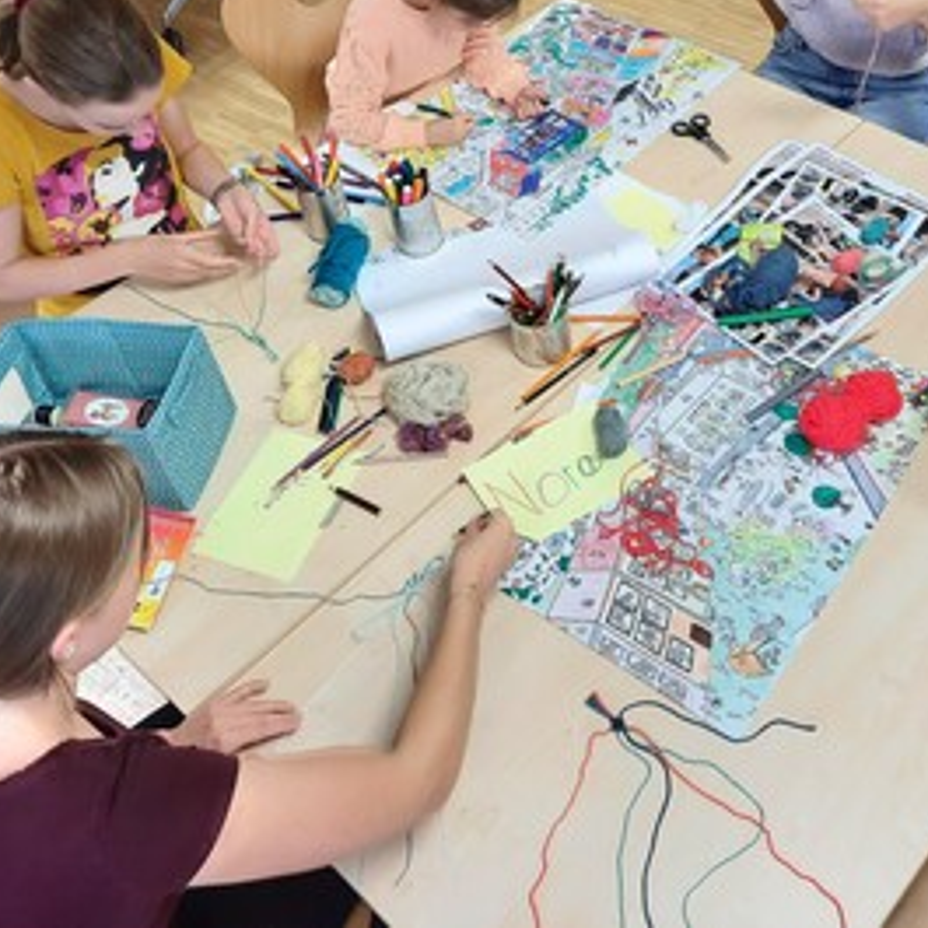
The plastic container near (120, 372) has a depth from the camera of 1.3 meters.
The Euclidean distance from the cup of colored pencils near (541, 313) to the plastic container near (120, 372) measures 0.4 meters.
